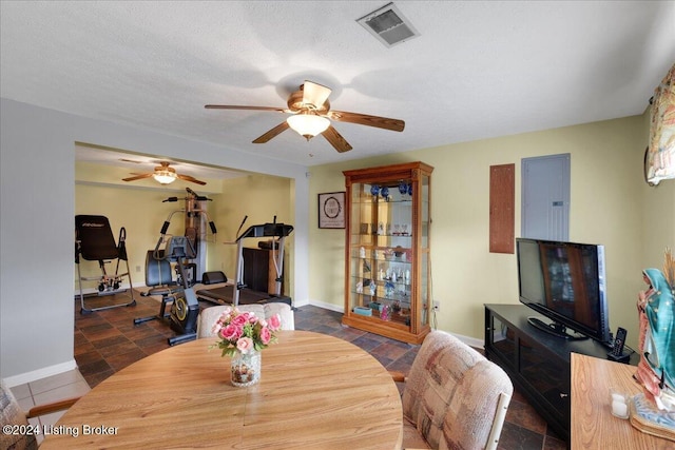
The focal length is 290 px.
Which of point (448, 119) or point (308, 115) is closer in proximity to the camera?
point (308, 115)

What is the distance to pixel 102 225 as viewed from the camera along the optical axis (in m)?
4.96

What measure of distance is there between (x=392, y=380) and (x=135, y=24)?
214 cm

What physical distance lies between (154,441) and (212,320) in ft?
3.16

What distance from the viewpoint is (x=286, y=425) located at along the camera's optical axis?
0.99 m

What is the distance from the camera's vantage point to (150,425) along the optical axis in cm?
97

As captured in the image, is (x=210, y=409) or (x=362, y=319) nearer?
(x=210, y=409)

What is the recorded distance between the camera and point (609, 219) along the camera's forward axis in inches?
101

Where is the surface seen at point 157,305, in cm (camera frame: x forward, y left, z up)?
(480, 301, -134)

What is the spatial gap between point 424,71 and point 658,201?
193 centimetres

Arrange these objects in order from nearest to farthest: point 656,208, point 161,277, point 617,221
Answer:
point 656,208
point 617,221
point 161,277

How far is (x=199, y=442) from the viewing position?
90 centimetres

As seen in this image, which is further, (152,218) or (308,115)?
(152,218)

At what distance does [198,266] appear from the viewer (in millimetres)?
6684

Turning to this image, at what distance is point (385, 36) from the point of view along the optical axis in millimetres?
1493

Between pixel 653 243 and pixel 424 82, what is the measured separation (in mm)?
2126

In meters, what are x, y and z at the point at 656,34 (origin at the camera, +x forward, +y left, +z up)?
(1.45, -1.61, 0.96)

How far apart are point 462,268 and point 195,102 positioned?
10.4 ft

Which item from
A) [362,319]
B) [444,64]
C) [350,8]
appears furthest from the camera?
[362,319]

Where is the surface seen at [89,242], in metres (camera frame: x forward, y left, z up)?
(4.75, 4.12, -0.30)

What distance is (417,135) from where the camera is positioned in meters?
3.13

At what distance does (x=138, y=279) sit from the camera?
20.4ft

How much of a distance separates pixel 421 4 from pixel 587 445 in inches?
69.6
